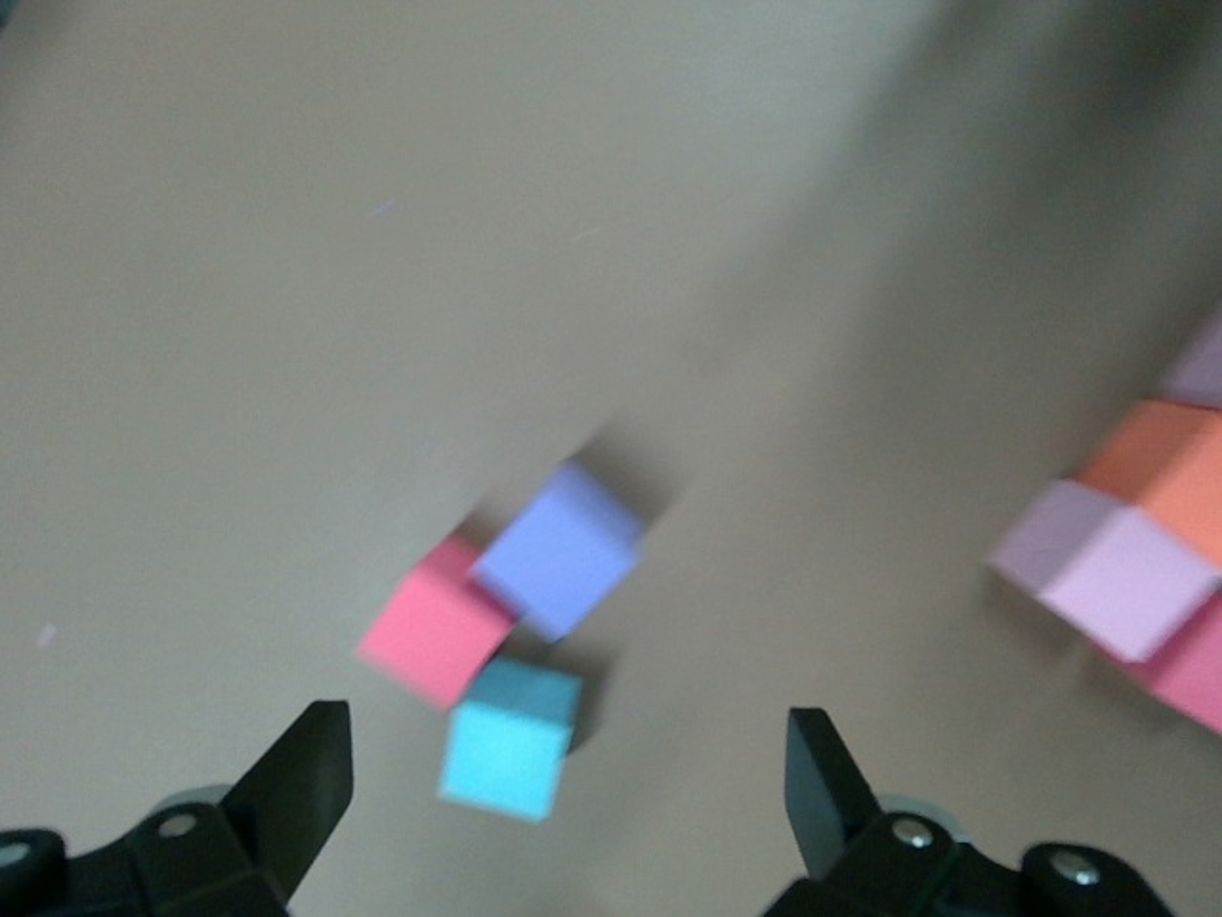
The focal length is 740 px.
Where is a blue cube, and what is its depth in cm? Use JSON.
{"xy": [510, 726], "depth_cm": 40.1}
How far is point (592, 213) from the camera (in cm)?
40.1
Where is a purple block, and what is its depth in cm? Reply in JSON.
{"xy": [1194, 381], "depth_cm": 39.3}
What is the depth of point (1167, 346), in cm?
39.6
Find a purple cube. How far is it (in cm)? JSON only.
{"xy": [1089, 553], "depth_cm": 36.0}
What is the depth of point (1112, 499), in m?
0.367
